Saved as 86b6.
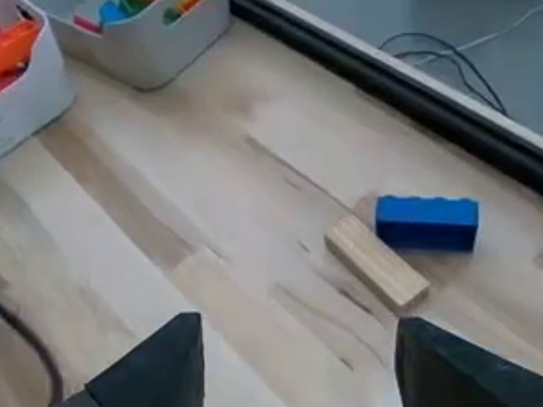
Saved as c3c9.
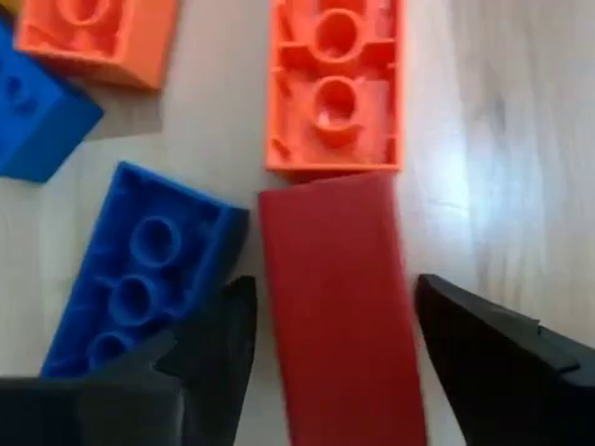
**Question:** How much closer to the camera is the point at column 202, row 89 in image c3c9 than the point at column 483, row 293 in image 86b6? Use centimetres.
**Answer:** 26.5 cm.

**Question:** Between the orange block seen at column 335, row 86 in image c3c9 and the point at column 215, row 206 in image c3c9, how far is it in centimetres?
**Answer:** Approx. 3.9 cm.

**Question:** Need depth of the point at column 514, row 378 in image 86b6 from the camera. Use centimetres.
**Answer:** Approx. 7.8 cm.

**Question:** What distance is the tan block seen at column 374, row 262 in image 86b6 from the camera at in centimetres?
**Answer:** Approx. 39.1 cm.

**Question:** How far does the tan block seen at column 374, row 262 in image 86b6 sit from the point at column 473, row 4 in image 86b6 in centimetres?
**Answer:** Approx. 170.9 cm.

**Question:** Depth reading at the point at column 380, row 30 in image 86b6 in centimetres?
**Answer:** Approx. 188.0 cm.

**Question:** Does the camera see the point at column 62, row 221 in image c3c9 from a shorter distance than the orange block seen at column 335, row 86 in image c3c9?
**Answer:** No.

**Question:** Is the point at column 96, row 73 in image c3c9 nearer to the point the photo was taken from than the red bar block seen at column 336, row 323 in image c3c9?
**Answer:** No.

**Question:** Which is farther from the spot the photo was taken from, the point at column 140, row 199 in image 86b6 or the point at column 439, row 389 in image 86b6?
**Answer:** The point at column 140, row 199 in image 86b6.

